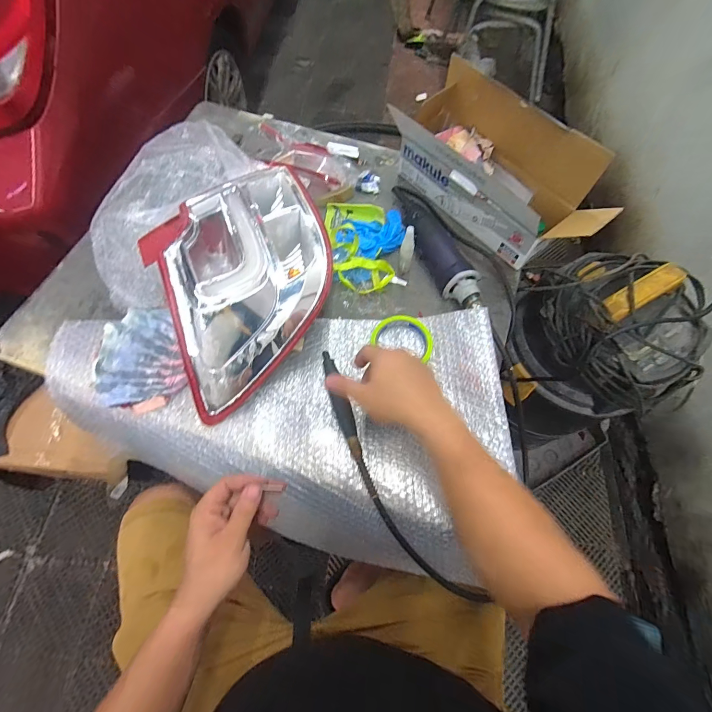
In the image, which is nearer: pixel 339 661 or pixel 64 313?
pixel 339 661

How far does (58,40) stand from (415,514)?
3.495 feet

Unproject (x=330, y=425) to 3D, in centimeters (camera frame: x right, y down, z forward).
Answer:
(-3.6, 10.1, 51.6)

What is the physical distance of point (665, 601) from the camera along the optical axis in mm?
1077

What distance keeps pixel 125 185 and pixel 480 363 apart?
0.710 meters

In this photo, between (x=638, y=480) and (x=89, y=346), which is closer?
(x=89, y=346)

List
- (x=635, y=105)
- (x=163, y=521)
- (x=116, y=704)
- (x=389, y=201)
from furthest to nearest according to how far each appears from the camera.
(x=635, y=105) > (x=389, y=201) > (x=163, y=521) > (x=116, y=704)

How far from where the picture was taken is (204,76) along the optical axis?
1.204 m

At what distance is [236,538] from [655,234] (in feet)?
5.205

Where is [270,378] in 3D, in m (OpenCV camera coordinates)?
(-0.130, 0.034, 0.547)

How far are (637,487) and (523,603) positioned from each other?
46.30 inches

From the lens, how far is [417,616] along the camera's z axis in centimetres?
51.0

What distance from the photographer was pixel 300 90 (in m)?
1.839

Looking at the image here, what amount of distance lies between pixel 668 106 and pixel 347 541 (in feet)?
5.415

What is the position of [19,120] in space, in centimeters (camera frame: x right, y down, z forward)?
(-64.5, -45.1, 68.7)

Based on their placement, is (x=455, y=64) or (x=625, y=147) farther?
(x=625, y=147)

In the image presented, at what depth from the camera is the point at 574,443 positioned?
3.411 feet

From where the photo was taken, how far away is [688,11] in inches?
43.66

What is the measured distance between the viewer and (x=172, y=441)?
0.518m

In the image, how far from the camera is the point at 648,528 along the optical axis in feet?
3.756

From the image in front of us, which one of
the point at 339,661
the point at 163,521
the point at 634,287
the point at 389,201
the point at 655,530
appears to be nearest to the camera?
the point at 339,661

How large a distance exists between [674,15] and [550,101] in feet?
3.814

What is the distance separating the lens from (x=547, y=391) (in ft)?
2.339
